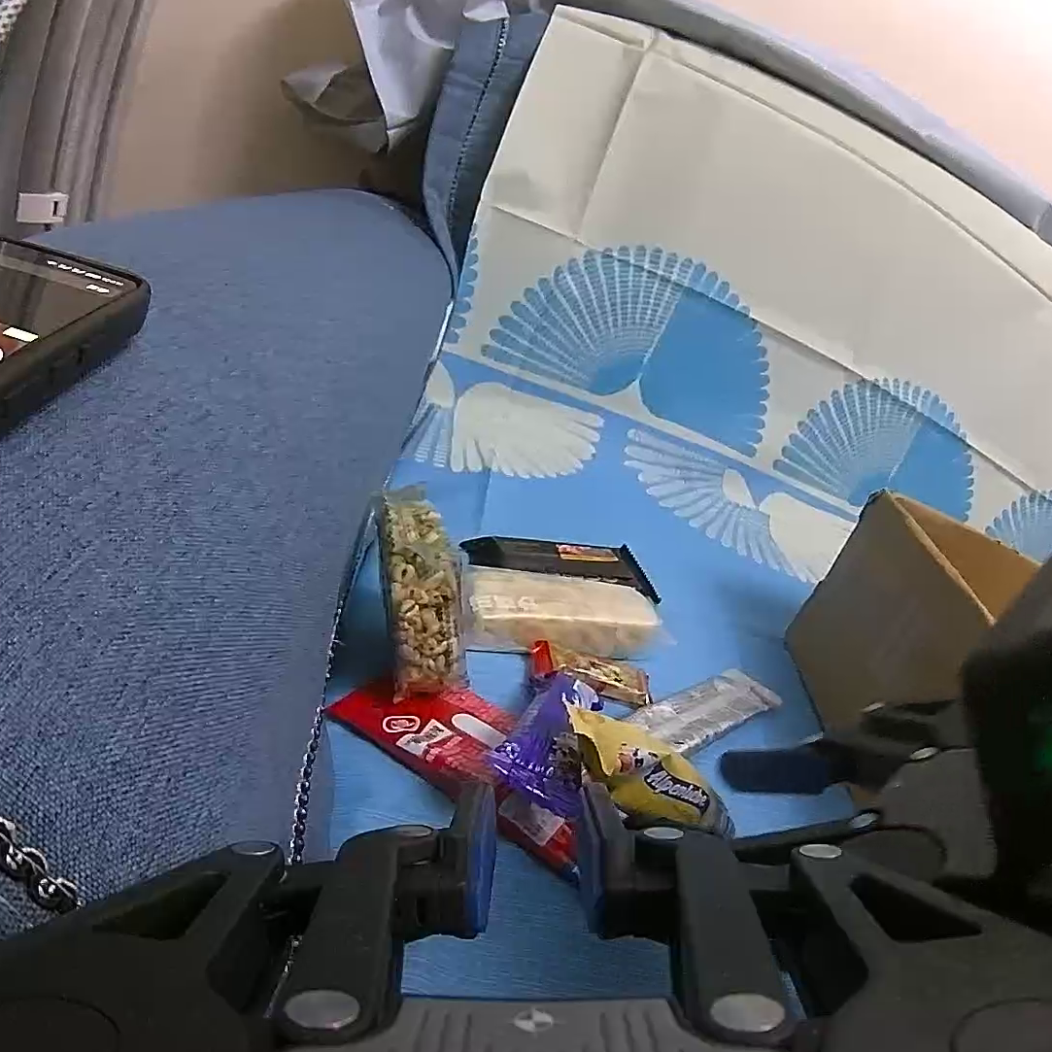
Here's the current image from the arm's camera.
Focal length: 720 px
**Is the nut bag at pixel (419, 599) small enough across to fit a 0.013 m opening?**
No

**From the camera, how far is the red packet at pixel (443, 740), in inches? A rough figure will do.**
Approx. 12 in

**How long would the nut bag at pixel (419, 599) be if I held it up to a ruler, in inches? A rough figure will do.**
Approx. 4 in

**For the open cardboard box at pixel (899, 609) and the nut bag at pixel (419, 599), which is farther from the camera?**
The open cardboard box

